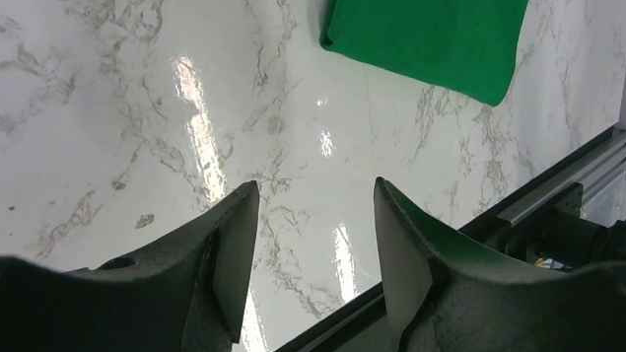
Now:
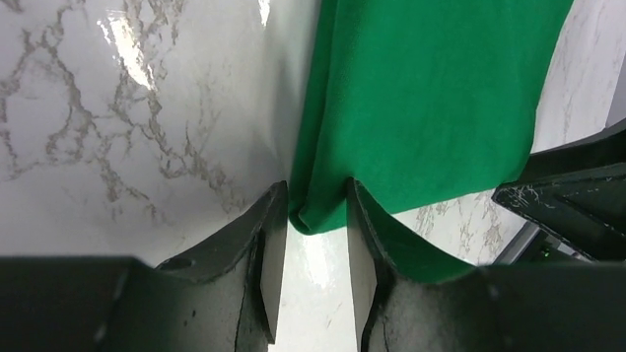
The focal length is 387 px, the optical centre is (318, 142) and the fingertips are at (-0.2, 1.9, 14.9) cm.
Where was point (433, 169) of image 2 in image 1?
[421, 40]
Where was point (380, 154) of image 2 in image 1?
[381, 6]
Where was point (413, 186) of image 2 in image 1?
[406, 44]
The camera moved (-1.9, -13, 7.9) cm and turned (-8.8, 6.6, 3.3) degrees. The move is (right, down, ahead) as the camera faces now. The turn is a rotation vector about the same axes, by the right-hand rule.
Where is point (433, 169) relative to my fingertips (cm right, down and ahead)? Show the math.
In image 1: (421, 40)
Lens distortion: small
Corrected for the turn = (421, 40) rotated by (8.8, -6.6, -3.3) degrees = (371, -28)
Disparity in y = -28 - 169 = -197 px
Pixels from centre = -28 - 142 = -170 px
Depth = (focal length × move down - pixels from centre × move ahead) / disparity = (387 × (-13) - (-170) × 7.9) / (-197) = (-5031 - (-1343)) / (-197) = -3688 / (-197) = 18.7 cm
Right of the camera = (x - centre x) × depth / focal length = (433 - 318) × 18.7 / 387 = 5.6 cm
Down from the camera = (y - centre y) × depth / focal length = (169 - 142) × 18.7 / 387 = 1.3 cm
From the fingertips = (right, down, depth) - fingertips = (5.6, 1.3, 18.7) - (-0.2, 1.9, 14.9) = (5.8, -0.6, 3.8) cm
Would closing now pinch that exact spot? no
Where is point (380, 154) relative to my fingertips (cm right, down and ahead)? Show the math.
In image 1: (381, 6)
Lens distortion: small
Corrected for the turn = (381, 6) rotated by (8.8, -6.6, -3.3) degrees = (328, -66)
Disparity in y = -66 - 154 = -220 px
Pixels from centre = -66 - 142 = -208 px
Depth = (focal length × move down - pixels from centre × move ahead) / disparity = (387 × (-13) - (-208) × 7.9) / (-220) = (-5031 - (-1643.2)) / (-220) = -3387.8 / (-220) = 15.4 cm
Right of the camera = (x - centre x) × depth / focal length = (380 - 318) × 15.4 / 387 = 2.5 cm
Down from the camera = (y - centre y) × depth / focal length = (154 - 142) × 15.4 / 387 = 0.5 cm
From the fingertips = (right, down, depth) - fingertips = (2.5, 0.5, 15.4) - (-0.2, 1.9, 14.9) = (2.7, -1.4, 0.5) cm
Would closing now pinch that exact spot? maybe
